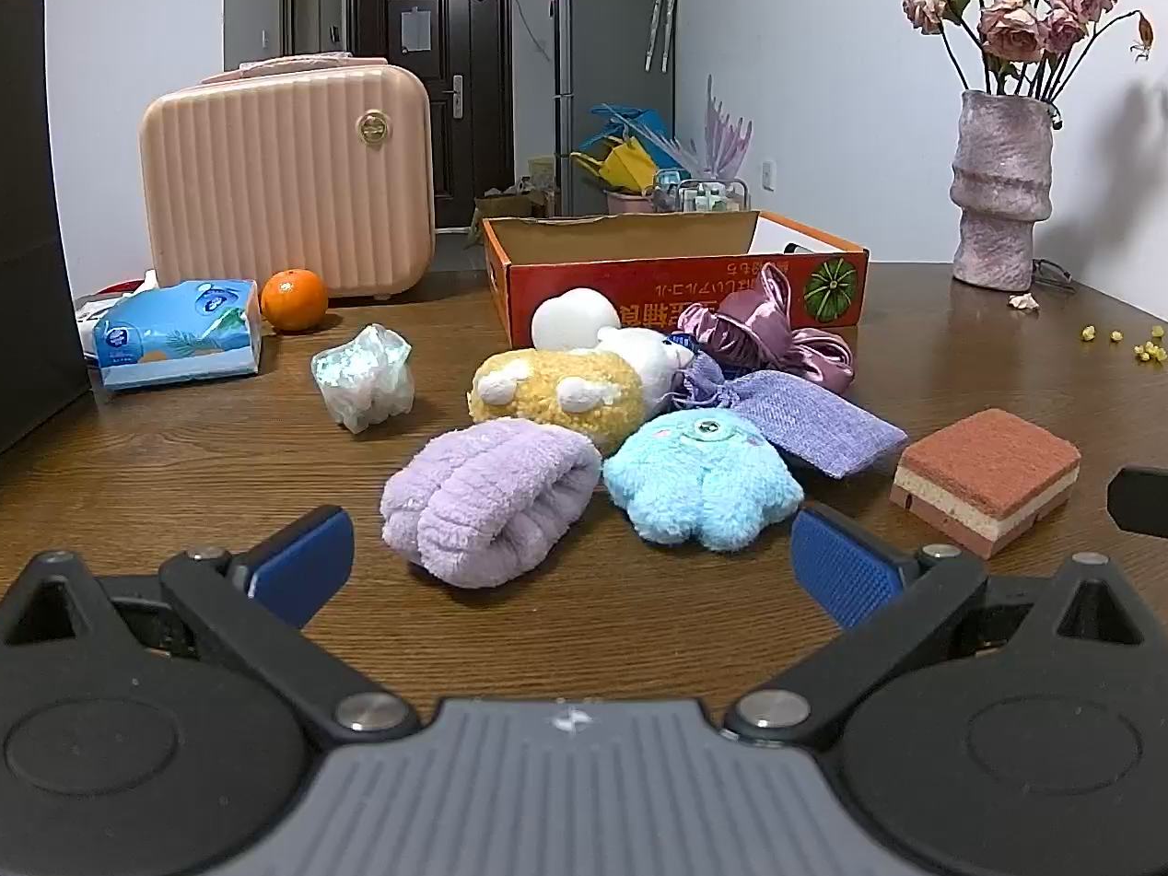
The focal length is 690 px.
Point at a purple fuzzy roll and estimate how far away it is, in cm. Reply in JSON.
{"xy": [488, 496], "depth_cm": 27.2}
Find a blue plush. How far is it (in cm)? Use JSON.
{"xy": [704, 475], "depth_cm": 31.0}
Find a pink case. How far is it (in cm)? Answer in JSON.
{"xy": [309, 168], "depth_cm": 61.1}
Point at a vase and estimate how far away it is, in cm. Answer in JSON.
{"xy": [1000, 168], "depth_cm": 67.3}
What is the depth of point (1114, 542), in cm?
27.0
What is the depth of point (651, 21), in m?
2.968
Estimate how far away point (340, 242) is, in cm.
64.0
